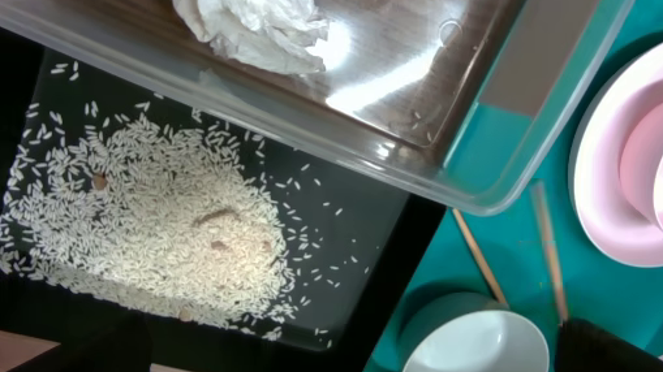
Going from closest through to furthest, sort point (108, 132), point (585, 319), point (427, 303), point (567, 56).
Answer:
point (567, 56)
point (108, 132)
point (427, 303)
point (585, 319)

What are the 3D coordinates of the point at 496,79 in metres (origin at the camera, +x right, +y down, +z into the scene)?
(0.105, -0.068, 0.263)

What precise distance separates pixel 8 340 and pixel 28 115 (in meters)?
0.16

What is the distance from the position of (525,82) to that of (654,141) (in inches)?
4.99

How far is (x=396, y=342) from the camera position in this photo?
34.7cm

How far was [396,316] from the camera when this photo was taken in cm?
33.7

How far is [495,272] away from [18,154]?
34.6cm

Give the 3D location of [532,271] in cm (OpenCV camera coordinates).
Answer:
(16.8, 7.1, 34.4)

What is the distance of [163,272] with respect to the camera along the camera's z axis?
301 mm

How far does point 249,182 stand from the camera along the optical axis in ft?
0.95

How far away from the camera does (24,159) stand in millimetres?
269

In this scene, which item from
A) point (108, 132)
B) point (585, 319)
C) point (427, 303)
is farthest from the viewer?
point (585, 319)

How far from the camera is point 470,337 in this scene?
0.35m

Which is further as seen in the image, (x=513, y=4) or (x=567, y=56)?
(x=513, y=4)

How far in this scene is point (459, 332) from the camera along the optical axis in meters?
0.35

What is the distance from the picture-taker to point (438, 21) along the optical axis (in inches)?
10.83

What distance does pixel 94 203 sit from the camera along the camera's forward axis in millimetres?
282

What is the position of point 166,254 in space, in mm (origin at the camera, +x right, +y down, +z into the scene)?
(-113, 47, 297)

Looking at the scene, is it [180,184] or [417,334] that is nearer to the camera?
[180,184]

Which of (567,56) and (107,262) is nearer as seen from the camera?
(567,56)

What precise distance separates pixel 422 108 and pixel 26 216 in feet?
0.88

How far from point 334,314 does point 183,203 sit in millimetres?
142

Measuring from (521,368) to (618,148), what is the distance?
0.621 ft
